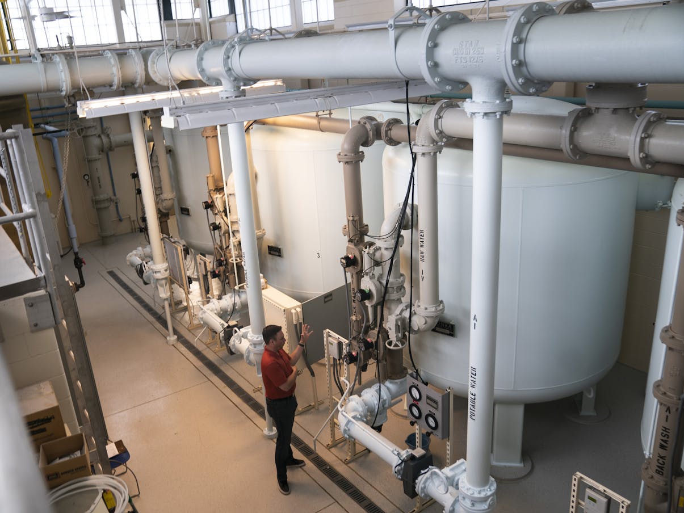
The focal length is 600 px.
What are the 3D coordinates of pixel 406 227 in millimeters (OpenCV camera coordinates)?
(582, -264, 5425)

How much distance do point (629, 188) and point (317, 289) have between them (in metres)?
4.07

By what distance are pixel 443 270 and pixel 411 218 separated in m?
0.55

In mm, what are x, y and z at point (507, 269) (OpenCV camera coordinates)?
(1416, 114, 5163)

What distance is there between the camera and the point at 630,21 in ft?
8.50

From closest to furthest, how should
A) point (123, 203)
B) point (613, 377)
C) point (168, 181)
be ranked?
point (613, 377) < point (168, 181) < point (123, 203)

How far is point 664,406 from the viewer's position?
3960mm

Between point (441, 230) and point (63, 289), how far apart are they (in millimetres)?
3091

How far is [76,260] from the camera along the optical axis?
9132 mm

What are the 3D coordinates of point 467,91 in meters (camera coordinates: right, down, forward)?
(1.59, -2.11, 7.67)

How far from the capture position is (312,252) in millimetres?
7795

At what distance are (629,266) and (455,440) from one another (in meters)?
2.61

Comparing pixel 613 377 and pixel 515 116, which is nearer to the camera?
pixel 515 116

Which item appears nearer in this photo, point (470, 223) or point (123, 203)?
point (470, 223)

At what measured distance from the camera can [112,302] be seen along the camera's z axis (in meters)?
10.7

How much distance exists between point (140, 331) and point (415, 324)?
5.65m

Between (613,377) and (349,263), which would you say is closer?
(349,263)

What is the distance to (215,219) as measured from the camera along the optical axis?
8944 millimetres

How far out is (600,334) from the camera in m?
5.61

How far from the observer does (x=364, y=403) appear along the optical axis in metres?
5.94

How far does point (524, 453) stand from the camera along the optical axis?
619 centimetres

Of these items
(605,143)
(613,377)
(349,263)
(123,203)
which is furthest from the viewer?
(123,203)

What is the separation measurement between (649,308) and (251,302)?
4.53m
